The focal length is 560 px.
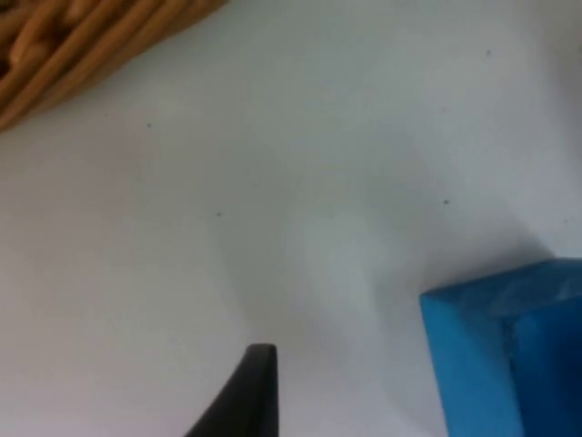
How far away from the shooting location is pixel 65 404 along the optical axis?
0.515 ft

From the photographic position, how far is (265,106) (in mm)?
165

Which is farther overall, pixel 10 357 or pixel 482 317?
pixel 10 357

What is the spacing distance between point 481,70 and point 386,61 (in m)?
0.031

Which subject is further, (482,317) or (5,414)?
(5,414)

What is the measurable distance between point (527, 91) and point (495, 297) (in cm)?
7.2

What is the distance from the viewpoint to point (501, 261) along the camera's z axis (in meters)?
0.175

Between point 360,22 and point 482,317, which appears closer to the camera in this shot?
point 482,317

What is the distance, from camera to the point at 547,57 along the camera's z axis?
0.178 m

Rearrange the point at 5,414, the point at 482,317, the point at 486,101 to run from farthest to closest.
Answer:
the point at 486,101
the point at 5,414
the point at 482,317

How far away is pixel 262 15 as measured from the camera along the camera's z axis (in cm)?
16.5

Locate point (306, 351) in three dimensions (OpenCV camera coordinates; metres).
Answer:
(0.003, 0.037, 0.166)

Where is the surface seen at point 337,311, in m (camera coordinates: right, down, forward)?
(0.013, 0.025, 0.168)

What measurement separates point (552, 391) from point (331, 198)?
0.077 meters

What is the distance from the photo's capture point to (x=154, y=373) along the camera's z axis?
160 millimetres

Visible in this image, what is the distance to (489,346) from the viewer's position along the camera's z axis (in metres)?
0.129

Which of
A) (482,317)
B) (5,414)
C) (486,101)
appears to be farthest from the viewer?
(486,101)

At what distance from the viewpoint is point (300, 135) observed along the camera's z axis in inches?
6.56

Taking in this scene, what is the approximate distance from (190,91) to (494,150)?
0.095 meters

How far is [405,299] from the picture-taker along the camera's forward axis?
0.560ft

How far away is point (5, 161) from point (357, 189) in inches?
3.94

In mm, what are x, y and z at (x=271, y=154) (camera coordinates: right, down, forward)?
(-7, -22, 165)

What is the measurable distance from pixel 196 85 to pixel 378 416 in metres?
0.112
